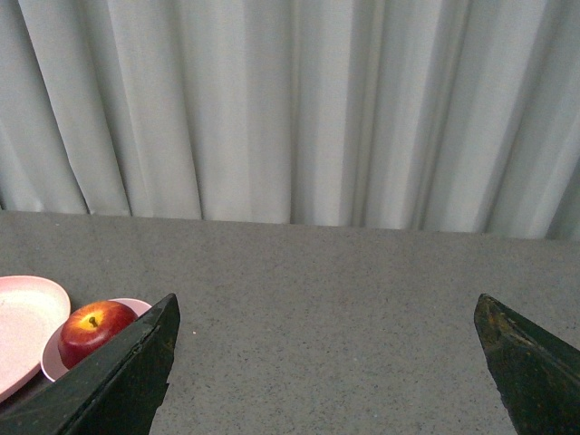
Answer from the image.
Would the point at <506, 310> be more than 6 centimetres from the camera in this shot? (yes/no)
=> Yes.
